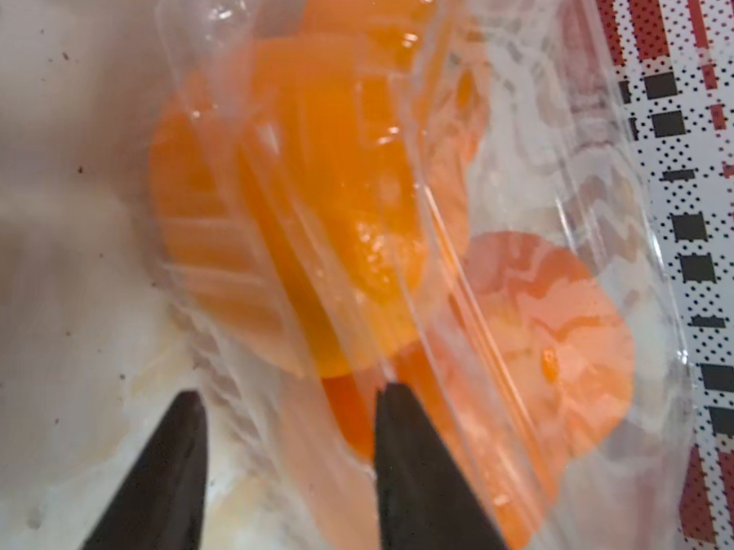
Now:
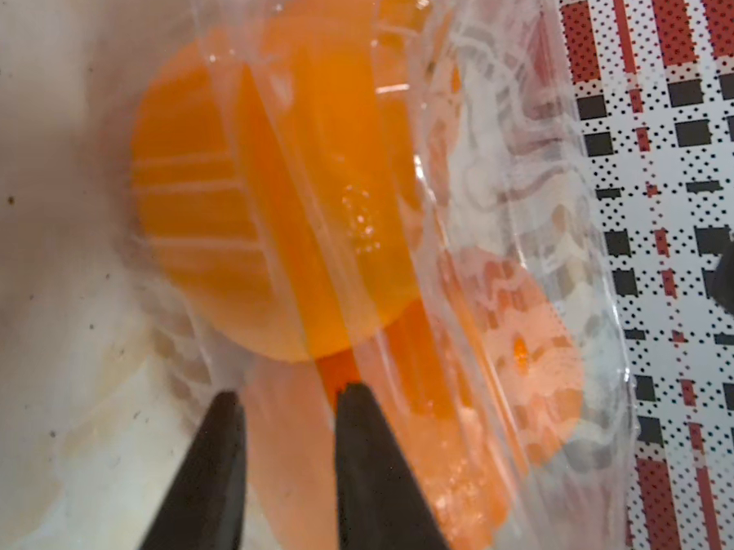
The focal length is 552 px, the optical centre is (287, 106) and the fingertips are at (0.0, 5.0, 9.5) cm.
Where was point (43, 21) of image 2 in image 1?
[103, 11]
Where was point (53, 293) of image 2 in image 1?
[117, 253]
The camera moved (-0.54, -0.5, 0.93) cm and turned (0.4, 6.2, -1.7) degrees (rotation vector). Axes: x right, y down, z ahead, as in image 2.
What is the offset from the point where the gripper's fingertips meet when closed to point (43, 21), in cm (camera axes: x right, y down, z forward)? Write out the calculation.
In image 1: (103, 11)
Lens distortion: small, but non-square pixels can throw off triangulation
Depth: about 12.9 cm
Right of the camera = (x - centre x) * depth / focal length = (43 - 287) * 12.9 / 552 = -5.7 cm
Down from the camera = (y - centre y) * depth / focal length = (21 - 106) * 12.9 / 552 = -2.0 cm
Offset = (right, down, depth) - fingertips = (-5.7, -2.0, 12.9) - (0.0, 5.0, 9.5) = (-5.7, -7.0, 3.4) cm
Would closing now pinch that exact spot? no
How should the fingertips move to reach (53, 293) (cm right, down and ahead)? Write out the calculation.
In image 1: (117, 253)
Lens distortion: small
With the camera's turn undone = (117, 253) rotated by (-0.4, -6.2, 1.7) degrees = (44, 257)
Shift in y = 257 - 293 = -36 px
Pixels from centre = 257 - 106 = 151 px
Depth = (focal length * move down - pixels from centre * move ahead) / shift = (552 * (-0.5) - 151 * 0.93) / (-36) = (-276 - 140.43) / (-36) = -416.43 / (-36) = 11.6 cm
Right of the camera: about -4.9 cm
Down from the camera: about 3.7 cm
Offset = (right, down, depth) - fingertips = (-4.9, 3.7, 11.6) - (0.0, 5.0, 9.5) = (-4.9, -1.3, 2.1) cm
Would closing now pinch that exact spot? no
